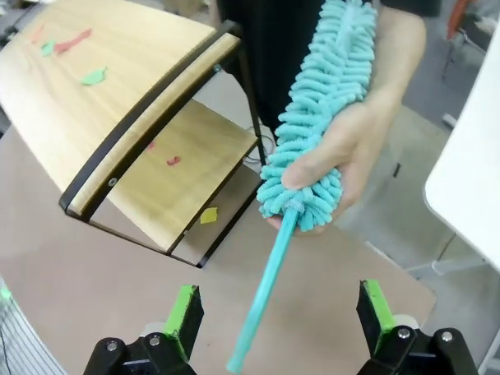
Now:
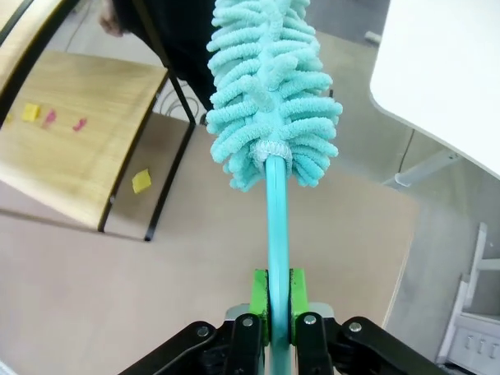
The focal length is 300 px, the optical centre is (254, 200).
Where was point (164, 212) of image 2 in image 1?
[221, 248]
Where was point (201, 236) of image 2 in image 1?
[246, 277]
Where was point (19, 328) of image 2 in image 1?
[55, 299]
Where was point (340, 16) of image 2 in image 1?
[423, 92]
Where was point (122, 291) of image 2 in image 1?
[165, 301]
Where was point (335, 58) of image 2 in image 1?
[409, 133]
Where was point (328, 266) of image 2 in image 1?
[343, 333]
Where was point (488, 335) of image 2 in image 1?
out of view
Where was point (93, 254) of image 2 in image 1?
[148, 262]
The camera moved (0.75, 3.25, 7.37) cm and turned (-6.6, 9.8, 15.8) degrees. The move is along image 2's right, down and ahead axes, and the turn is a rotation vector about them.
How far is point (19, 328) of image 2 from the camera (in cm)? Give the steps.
Same point in image 1: (55, 299)
Lens distortion: too large to triangulate
Depth ≈ 45.3 cm
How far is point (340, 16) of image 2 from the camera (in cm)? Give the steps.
Same point in image 1: (423, 92)
Lens distortion: too large to triangulate
Depth ≈ 139.4 cm
